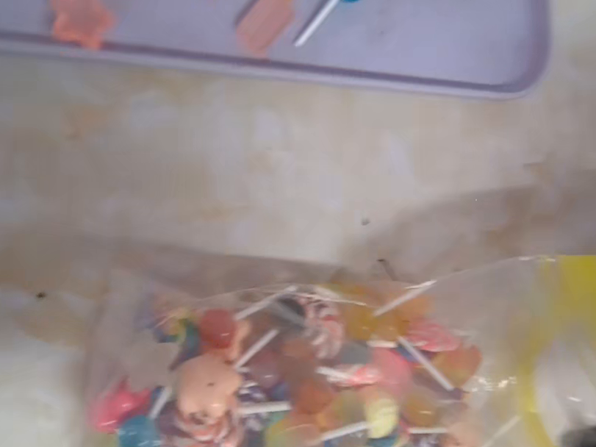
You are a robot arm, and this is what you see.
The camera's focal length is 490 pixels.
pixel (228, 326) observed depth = 18.1 cm
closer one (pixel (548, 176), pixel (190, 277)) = Pixel (190, 277)
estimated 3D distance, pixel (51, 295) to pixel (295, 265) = 9.7 cm
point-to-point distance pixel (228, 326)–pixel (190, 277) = 2.8 cm
